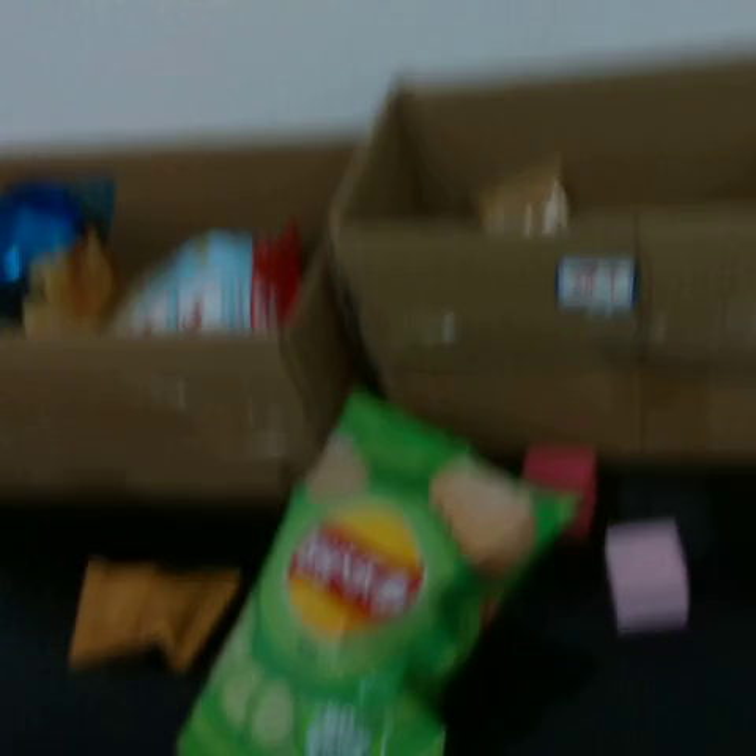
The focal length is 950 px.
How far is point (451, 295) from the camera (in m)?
0.492
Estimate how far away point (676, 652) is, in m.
0.480
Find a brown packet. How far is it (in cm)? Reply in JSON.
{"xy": [137, 607], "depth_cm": 53.0}
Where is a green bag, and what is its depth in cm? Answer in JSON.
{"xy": [403, 534], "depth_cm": 44.0}
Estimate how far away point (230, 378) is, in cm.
50.1
